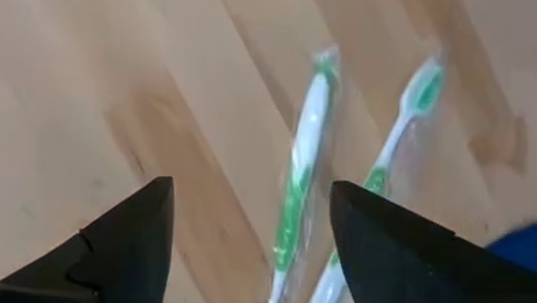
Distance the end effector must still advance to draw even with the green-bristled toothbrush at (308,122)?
~13.5 centimeters
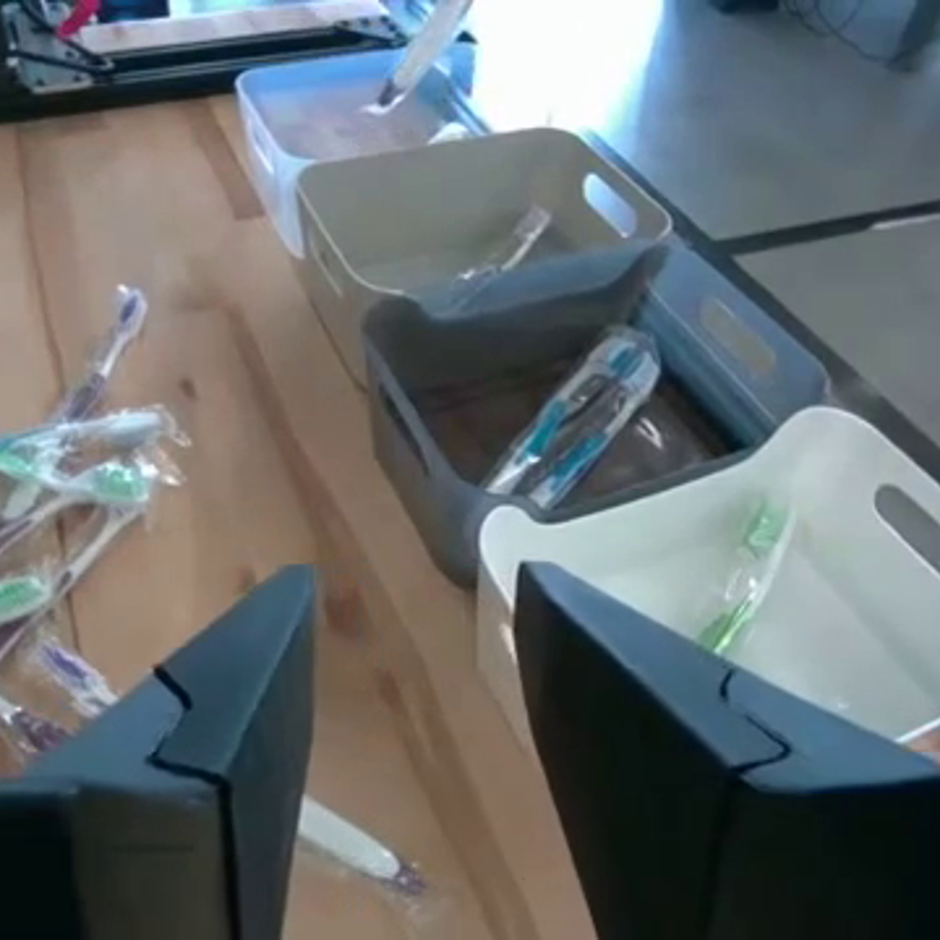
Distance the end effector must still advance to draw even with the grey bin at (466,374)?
~37.8 centimeters
